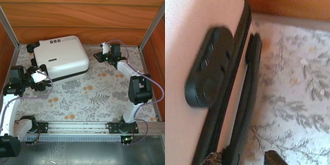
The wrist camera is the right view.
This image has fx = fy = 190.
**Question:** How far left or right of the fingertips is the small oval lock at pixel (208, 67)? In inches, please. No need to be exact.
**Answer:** left by 1 inch

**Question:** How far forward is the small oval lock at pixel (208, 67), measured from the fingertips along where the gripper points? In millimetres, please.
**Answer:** 78 millimetres

